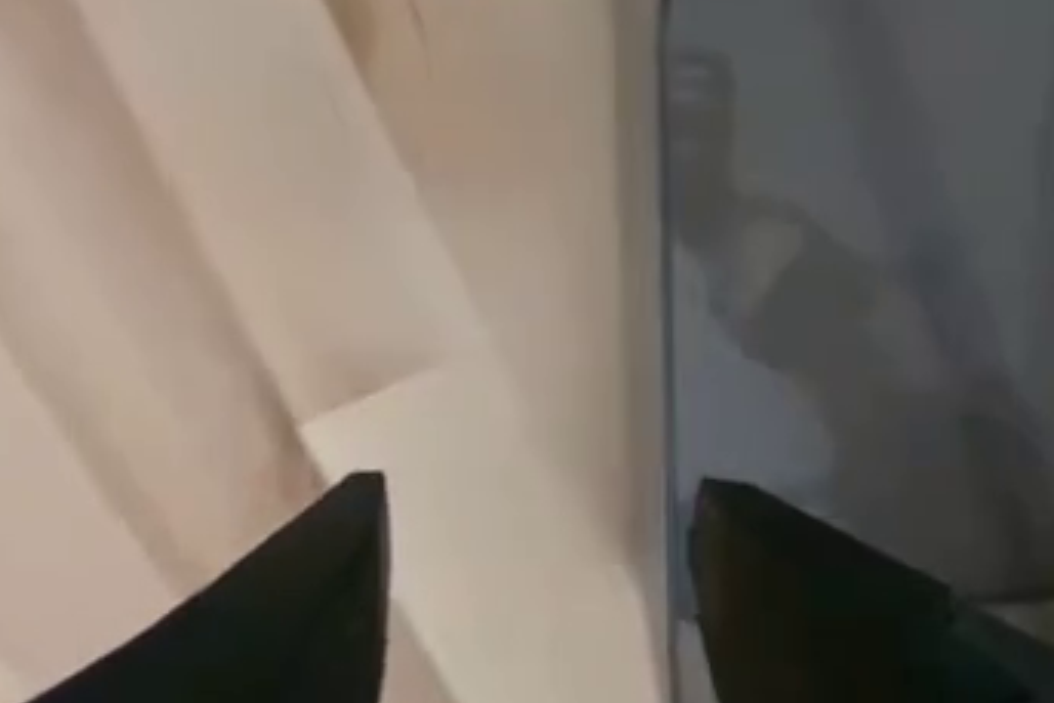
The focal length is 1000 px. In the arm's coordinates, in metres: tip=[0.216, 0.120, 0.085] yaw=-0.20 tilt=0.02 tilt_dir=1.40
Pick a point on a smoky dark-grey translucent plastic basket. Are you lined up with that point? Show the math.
Smoky dark-grey translucent plastic basket: pixel (957, 179)
Where the gripper would land: (516, 256)
Gap right in the picture ≈ 0.092 m
Gap up in the picture ≈ 0.017 m
Picture right, in the arm's axes = (cos(yaw), sin(yaw)) = (cos(-0.20), sin(-0.20)) = (0.980, -0.199)
Picture up, in the arm's axes = (-sin(yaw), cos(yaw)) = (0.199, 0.980)
Move = gap right · picture right + gap up · picture up = 0.092 · (0.980, -0.199) + 0.017 · (0.199, 0.980) = (0.094, -0.002) m
New position = tip + move = (0.216, 0.120) + (0.094, -0.002) = (0.310, 0.118) m
Length of the move = √(0.094² + (-0.002)²) = 0.094 m
Lined up (within 0.02 m)? 0.094 ≥ 0.02, so no
